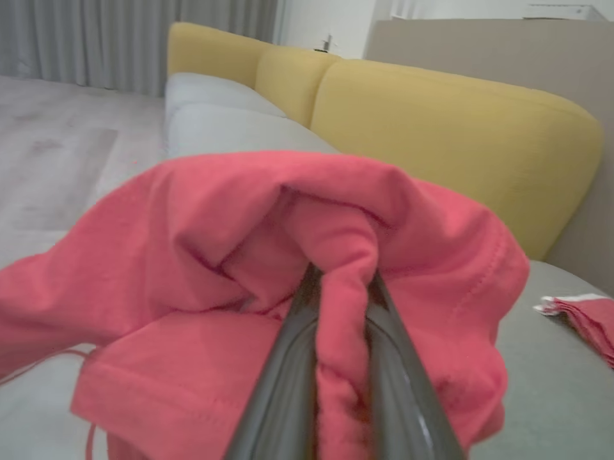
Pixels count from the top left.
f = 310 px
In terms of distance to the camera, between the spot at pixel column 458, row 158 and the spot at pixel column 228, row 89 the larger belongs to the spot at pixel column 228, row 89.
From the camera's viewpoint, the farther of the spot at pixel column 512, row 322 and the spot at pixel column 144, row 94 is the spot at pixel column 144, row 94.
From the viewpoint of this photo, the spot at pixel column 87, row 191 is 1.22 m away.
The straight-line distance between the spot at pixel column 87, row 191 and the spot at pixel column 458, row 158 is 1.27 m.
